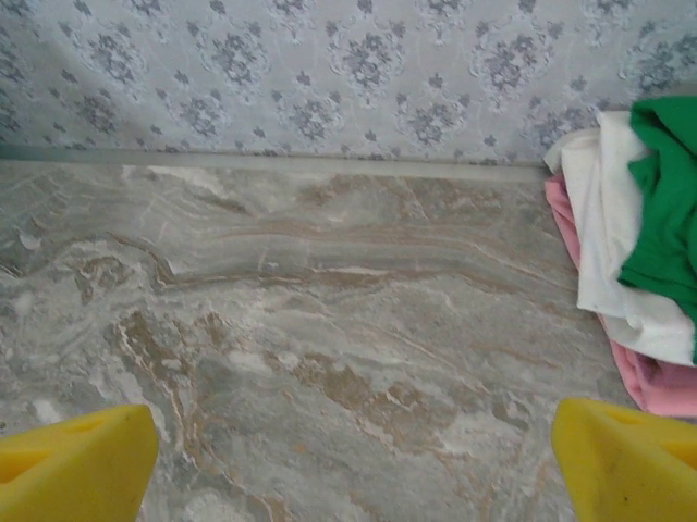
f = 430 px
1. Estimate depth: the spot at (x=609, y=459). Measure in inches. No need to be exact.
The spot at (x=609, y=459) is at a depth of 3 in.
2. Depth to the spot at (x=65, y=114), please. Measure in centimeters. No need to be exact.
Measured from the camera, the spot at (x=65, y=114) is 45 cm away.
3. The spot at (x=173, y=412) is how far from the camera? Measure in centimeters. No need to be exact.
In this image, the depth of the spot at (x=173, y=412) is roughly 31 cm.
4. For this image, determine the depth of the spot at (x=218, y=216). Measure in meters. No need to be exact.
From the viewpoint of this photo, the spot at (x=218, y=216) is 0.40 m away.
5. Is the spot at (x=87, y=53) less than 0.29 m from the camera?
No.
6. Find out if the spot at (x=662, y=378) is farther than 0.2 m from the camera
Yes.
